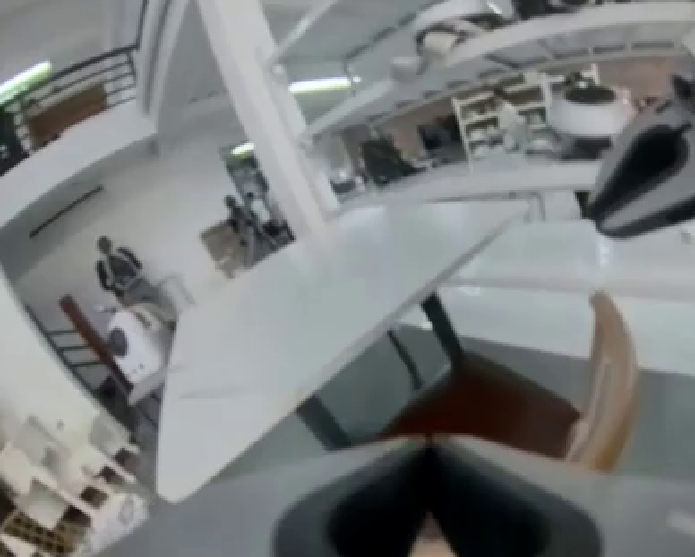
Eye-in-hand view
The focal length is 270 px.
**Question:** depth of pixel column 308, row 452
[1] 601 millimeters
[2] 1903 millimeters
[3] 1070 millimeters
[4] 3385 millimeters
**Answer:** [3] 1070 millimeters

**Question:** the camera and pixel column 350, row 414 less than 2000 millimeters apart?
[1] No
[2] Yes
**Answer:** [2] Yes

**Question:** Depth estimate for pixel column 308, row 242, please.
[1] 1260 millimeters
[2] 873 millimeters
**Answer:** [2] 873 millimeters

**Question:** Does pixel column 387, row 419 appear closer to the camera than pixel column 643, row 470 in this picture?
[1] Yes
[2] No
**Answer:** [2] No

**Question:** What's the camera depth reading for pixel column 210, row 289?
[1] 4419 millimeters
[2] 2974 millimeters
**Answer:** [1] 4419 millimeters

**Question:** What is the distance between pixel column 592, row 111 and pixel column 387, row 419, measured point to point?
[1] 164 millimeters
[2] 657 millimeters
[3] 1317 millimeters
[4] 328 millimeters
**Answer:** [3] 1317 millimeters

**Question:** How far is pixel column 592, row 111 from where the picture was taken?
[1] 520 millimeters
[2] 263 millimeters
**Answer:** [1] 520 millimeters

